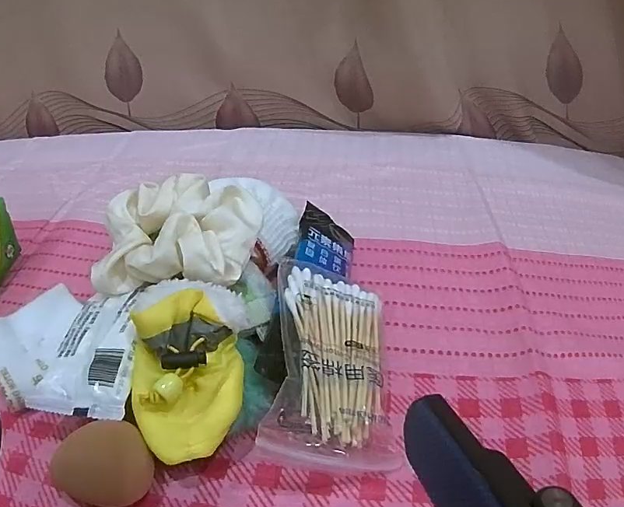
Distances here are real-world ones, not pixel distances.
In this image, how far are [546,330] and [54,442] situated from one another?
1.004ft

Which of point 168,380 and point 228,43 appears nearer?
point 168,380

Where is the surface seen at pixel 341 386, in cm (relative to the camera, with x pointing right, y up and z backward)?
(1.5, -6.1, -21.6)

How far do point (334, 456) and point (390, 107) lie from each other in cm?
41.6

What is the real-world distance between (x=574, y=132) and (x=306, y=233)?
400mm

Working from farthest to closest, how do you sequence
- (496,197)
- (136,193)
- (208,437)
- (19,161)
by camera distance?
(19,161) → (496,197) → (136,193) → (208,437)

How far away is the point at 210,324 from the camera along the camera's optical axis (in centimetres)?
21.0

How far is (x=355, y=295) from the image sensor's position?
10.21 inches

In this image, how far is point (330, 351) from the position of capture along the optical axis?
227 millimetres

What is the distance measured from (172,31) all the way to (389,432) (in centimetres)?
47.6

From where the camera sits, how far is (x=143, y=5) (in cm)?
47.2

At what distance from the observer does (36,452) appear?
0.201 m

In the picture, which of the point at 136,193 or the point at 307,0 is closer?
the point at 136,193

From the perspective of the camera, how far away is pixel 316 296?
243 mm

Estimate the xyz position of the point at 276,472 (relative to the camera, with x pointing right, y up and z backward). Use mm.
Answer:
(-13, -104, -210)

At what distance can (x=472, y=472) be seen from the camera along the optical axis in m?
0.077

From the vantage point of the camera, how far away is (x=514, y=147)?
1.664 feet
